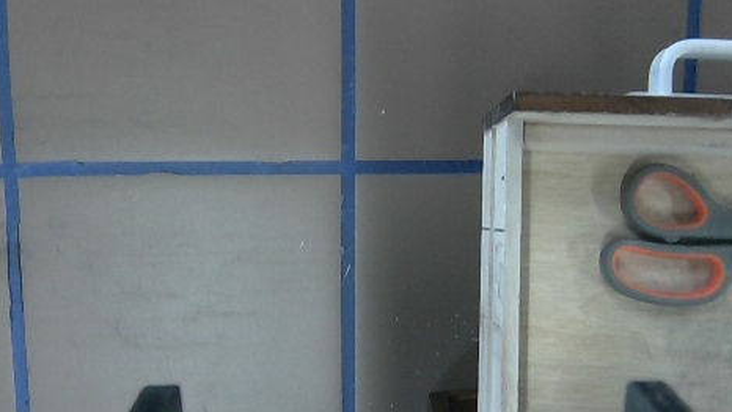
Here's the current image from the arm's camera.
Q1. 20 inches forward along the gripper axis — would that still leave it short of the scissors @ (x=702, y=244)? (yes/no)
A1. no

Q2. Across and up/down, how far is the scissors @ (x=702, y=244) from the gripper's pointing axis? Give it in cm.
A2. 18.1 centimeters right, 3.2 centimeters down

